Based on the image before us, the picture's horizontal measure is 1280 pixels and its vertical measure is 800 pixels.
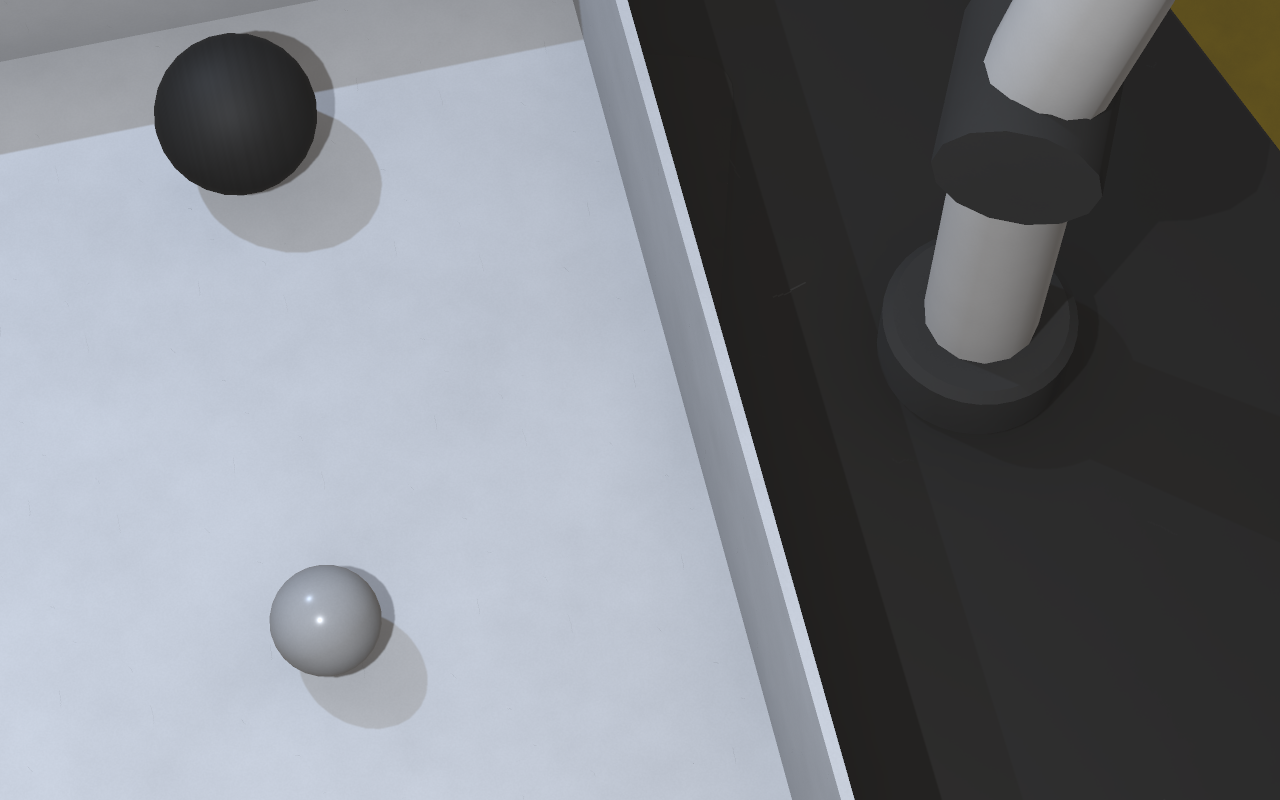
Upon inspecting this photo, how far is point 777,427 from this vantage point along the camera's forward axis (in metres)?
1.189

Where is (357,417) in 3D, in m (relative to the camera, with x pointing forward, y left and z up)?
(1.187, 0.114, -0.007)

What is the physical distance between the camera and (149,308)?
120.8cm

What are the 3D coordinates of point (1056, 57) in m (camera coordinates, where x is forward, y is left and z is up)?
(0.966, -0.137, 0.113)

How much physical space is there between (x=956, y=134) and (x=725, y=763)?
0.885 ft

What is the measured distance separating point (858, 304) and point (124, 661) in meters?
0.332

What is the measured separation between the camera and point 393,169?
1238 millimetres

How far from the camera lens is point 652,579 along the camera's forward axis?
1.156m

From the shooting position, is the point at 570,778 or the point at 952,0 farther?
the point at 952,0

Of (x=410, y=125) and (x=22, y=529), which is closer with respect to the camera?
(x=22, y=529)

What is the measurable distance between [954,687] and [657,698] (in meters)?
0.116

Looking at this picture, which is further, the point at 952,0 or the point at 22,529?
the point at 952,0

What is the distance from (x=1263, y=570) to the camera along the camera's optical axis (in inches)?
45.81

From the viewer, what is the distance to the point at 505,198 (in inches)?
48.51

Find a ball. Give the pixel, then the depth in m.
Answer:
[325,620], 1.104 m

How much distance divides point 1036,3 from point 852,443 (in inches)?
10.87

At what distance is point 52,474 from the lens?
117.4 centimetres

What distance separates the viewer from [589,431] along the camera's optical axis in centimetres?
118.5
